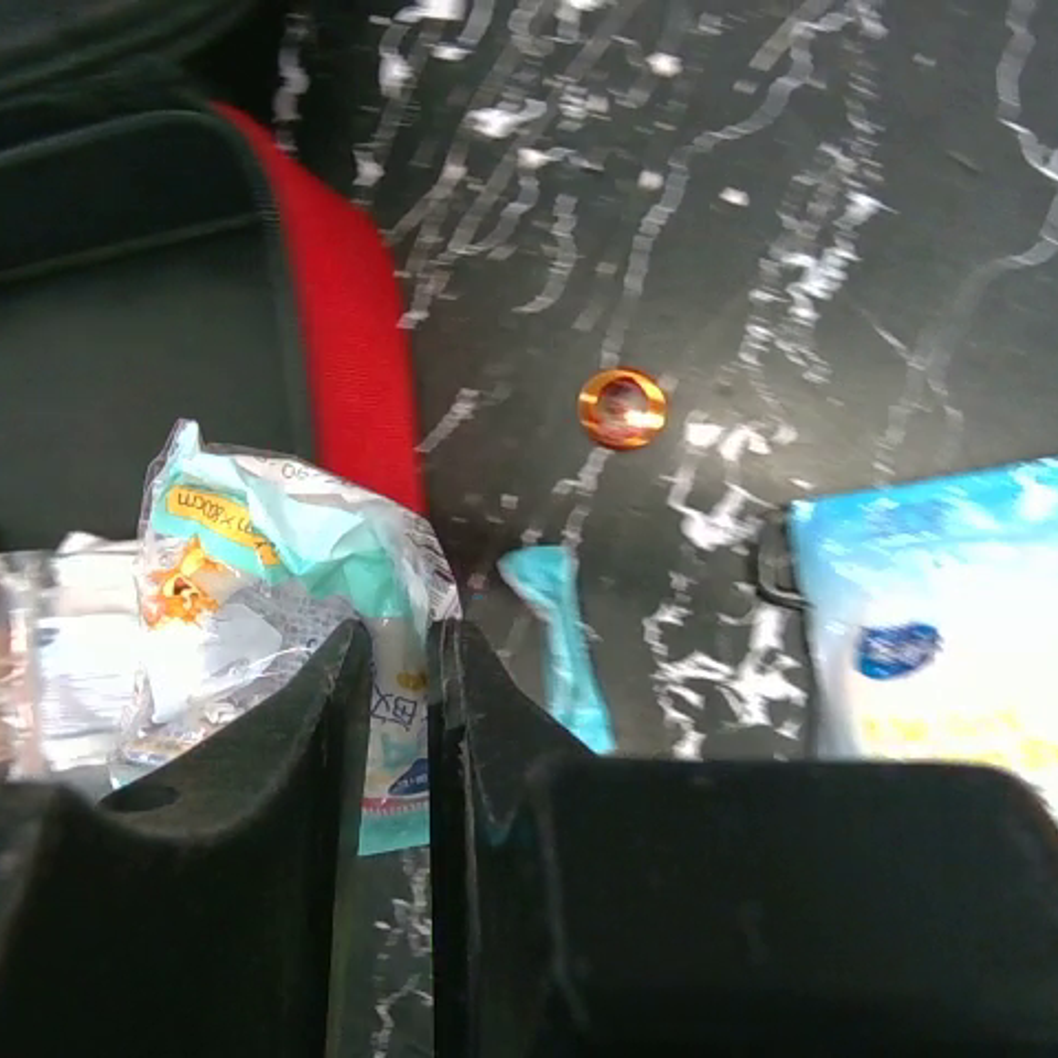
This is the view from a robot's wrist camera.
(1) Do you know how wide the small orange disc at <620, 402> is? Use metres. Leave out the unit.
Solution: 0.028
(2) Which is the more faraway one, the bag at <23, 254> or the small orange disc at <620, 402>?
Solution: bag
